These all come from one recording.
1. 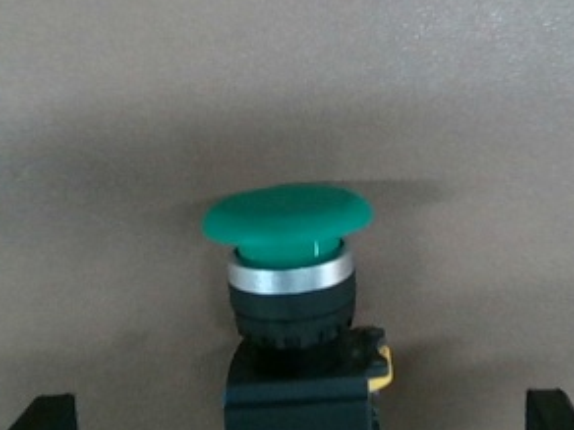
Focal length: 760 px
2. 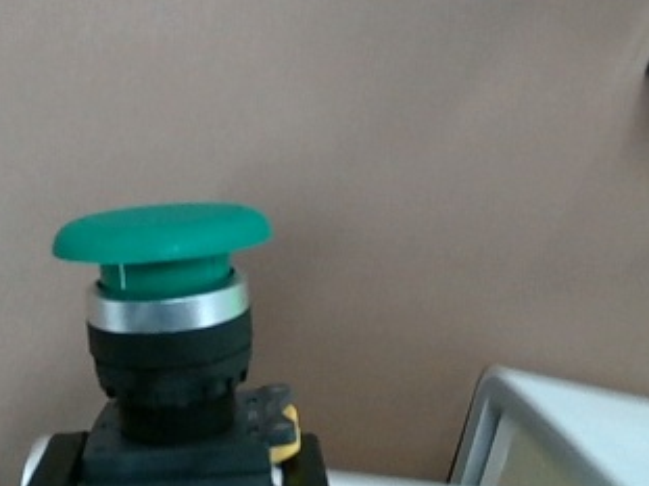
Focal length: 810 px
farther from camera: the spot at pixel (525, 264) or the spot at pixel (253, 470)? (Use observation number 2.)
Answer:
the spot at pixel (525, 264)
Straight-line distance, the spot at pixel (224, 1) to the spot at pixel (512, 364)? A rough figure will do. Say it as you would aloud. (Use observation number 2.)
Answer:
twenty centimetres
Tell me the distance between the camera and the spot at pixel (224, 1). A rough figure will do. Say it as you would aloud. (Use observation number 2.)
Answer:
thirty centimetres
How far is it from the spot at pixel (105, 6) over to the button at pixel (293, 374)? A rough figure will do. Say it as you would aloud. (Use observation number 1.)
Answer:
ten centimetres
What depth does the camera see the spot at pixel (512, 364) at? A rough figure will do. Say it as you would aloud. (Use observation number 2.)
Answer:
thirty-seven centimetres
